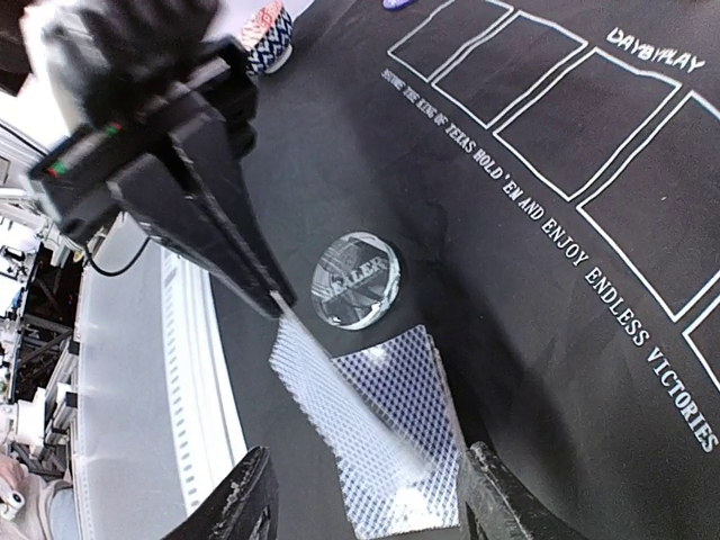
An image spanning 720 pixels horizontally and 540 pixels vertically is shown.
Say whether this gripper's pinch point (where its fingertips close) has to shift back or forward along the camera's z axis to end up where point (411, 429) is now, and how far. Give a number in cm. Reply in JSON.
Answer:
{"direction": "forward", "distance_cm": 6.5}

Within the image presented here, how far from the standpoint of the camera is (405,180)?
0.239 m

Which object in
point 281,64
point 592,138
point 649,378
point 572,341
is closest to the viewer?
point 649,378

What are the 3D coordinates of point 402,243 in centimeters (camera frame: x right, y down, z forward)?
(2.4, -1.4, 22.5)

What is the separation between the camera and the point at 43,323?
2.429m

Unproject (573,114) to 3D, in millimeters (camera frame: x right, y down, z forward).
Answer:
(118, -86, 181)

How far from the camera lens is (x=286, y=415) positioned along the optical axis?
0.233m

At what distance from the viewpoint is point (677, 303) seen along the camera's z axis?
0.407 ft

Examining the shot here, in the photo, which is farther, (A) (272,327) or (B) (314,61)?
(B) (314,61)

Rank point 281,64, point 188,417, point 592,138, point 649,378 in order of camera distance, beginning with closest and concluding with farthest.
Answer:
point 649,378 < point 592,138 < point 188,417 < point 281,64

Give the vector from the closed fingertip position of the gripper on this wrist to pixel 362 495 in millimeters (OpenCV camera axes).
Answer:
(-1, 54, 65)

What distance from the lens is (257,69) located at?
1.313 ft

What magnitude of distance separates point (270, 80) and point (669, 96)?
418 mm

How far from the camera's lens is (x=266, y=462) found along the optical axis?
0.305ft

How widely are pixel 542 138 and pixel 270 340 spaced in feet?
0.717

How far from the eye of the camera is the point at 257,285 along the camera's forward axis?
0.136 metres

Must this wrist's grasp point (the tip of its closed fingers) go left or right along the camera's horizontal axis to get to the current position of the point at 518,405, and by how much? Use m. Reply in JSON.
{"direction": "right", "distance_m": 0.069}

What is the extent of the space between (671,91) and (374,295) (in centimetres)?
20.9

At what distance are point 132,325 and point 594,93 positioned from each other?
0.539 metres

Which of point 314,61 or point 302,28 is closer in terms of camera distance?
point 314,61

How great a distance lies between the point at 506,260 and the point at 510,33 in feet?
0.577

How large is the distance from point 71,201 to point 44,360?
141.99 inches

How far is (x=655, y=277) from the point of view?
0.437 ft

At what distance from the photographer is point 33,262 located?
8.511 ft

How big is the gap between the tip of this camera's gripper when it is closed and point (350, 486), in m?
0.087

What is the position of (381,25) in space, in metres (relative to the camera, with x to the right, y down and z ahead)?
(0.019, -0.238, 0.325)
